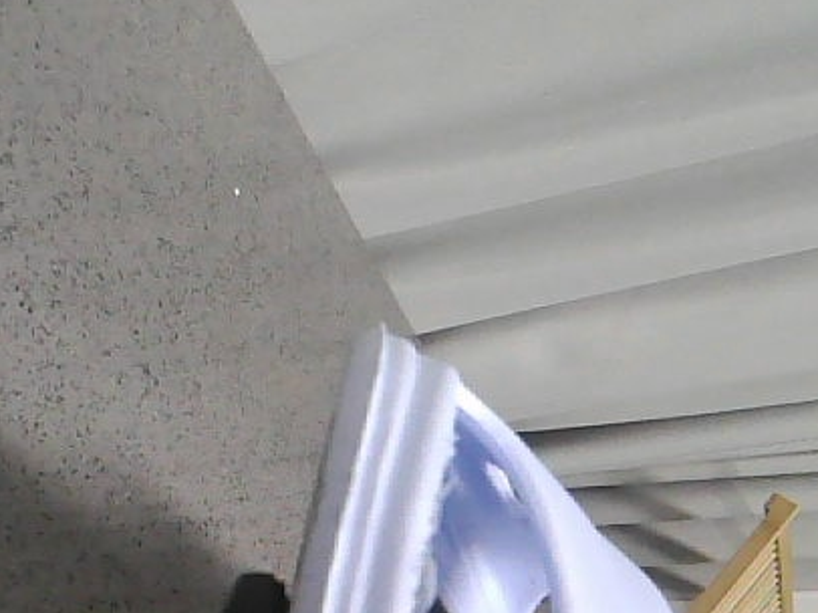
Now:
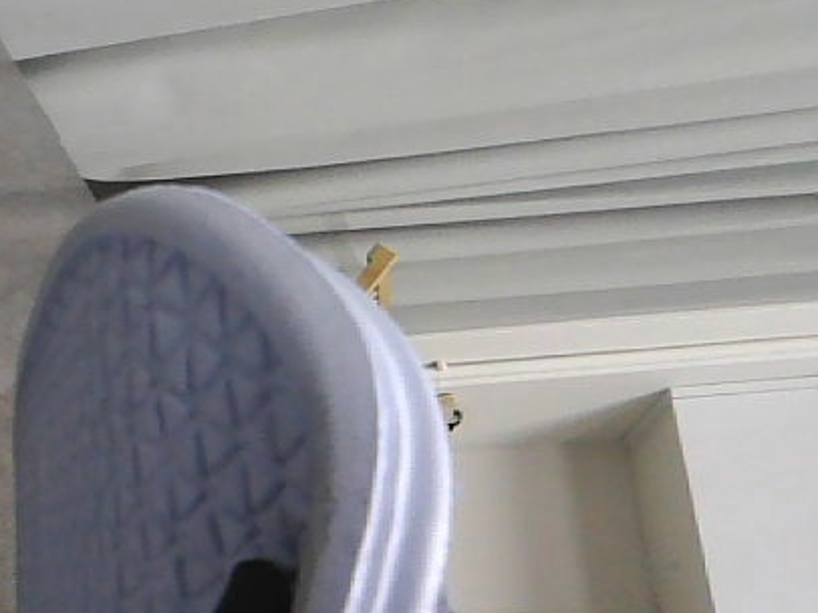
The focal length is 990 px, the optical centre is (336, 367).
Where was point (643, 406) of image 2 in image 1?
out of view
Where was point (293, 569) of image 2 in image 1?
moved
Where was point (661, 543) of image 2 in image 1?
out of view
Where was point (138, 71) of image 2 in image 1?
[526, 336]
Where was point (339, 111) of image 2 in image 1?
[728, 362]
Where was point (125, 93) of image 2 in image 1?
[514, 356]
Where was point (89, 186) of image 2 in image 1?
hidden
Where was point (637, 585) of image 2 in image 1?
out of view
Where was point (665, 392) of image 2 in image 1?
out of view
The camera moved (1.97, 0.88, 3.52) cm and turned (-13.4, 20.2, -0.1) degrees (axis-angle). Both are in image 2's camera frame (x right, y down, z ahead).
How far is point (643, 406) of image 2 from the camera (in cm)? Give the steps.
Same point in image 1: out of view, so can't triangulate
Estimated depth: about 162.7 cm
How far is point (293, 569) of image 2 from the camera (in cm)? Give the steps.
Same point in image 1: it moved, so can't triangulate
Estimated depth: about 11.0 cm
